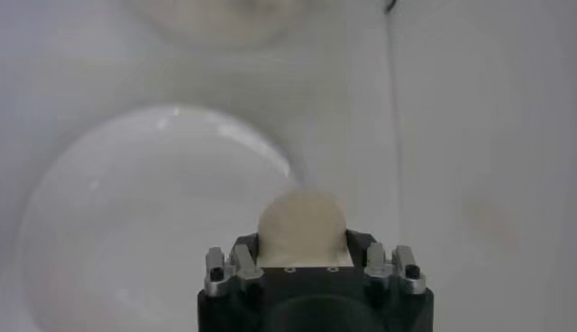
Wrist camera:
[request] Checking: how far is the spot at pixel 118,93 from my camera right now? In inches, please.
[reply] 13.8 inches.
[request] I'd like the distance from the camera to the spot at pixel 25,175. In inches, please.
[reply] 12.2 inches or so.
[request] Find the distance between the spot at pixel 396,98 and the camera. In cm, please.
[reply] Roughly 51.6 centimeters from the viewpoint.
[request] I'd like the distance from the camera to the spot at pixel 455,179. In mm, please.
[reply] Around 419 millimeters.
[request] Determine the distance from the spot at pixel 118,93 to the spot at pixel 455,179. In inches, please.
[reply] Best guess: 18.0 inches.
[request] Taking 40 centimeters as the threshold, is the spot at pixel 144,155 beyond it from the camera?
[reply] No
